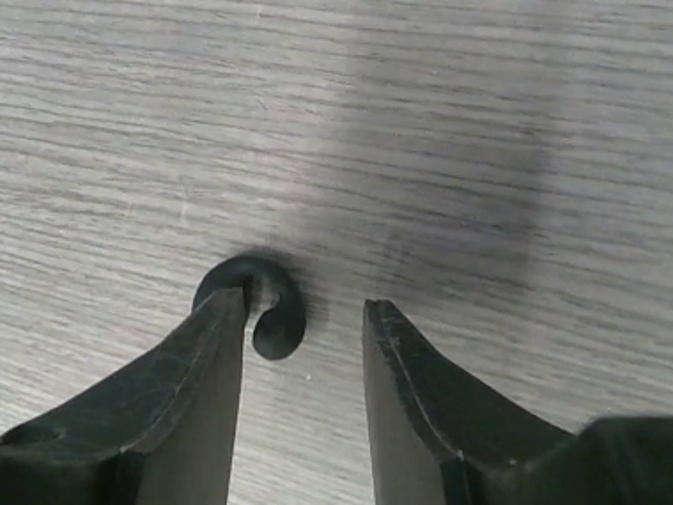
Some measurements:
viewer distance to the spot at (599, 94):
0.127 metres.
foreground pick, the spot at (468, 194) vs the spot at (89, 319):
The spot at (468, 194).
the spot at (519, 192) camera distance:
0.137 metres.
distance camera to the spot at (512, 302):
0.145 metres.
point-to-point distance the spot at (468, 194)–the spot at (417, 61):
0.028 metres.
